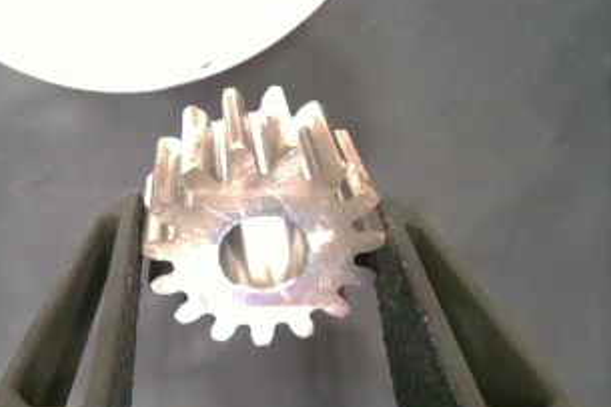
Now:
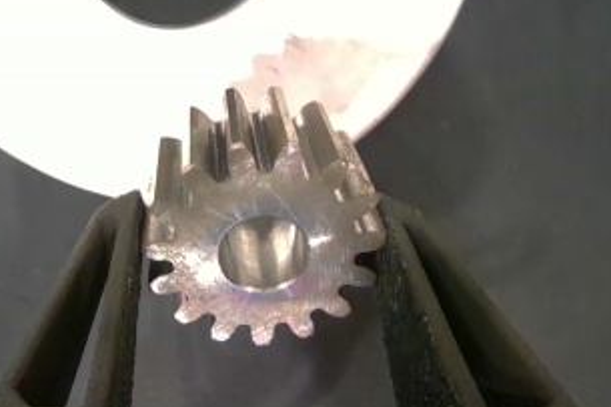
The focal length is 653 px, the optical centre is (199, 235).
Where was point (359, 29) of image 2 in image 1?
out of view
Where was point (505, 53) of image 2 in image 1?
out of view
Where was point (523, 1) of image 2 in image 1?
out of view
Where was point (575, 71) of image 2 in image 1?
out of view
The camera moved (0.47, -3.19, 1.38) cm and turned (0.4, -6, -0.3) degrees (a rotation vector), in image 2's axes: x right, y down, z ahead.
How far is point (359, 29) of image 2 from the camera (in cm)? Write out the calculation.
In image 1: out of view, so can't triangulate
Depth by eye ≈ 15.7 cm
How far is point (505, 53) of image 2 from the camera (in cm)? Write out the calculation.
In image 1: out of view, so can't triangulate
Depth by eye ≈ 16.6 cm
